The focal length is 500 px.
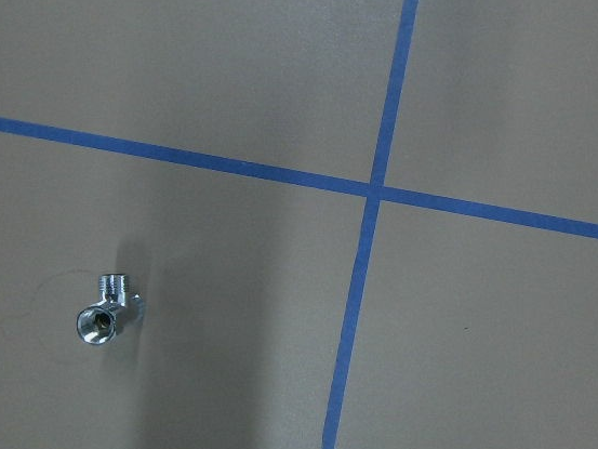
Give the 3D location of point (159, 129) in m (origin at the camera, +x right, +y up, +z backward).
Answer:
(-0.100, 0.068, -0.360)

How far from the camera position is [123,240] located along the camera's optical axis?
0.36m

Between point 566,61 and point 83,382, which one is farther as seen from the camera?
point 83,382

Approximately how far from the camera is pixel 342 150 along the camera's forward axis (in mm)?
354

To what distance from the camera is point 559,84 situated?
34.4 cm

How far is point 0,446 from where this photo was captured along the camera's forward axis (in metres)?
0.37

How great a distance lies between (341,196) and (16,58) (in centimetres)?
25.3

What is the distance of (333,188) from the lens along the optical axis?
0.35 m

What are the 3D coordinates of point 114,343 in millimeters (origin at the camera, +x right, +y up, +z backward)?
(-134, -86, -367)

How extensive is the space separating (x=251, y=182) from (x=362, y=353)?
146 mm

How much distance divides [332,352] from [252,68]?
0.691 ft

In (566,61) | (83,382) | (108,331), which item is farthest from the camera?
(83,382)

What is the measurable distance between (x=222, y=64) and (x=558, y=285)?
286 millimetres

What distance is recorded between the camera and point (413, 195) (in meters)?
0.35

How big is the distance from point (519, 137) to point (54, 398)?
0.38 metres

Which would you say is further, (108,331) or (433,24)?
(433,24)

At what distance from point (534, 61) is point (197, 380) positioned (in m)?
0.33

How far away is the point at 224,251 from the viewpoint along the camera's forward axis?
36.0 cm

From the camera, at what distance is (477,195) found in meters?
0.35

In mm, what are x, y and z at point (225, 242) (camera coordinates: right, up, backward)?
(-53, -13, -360)

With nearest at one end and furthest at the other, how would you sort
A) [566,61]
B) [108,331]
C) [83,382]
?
[108,331], [566,61], [83,382]

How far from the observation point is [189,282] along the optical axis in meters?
0.36

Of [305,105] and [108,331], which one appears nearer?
[108,331]
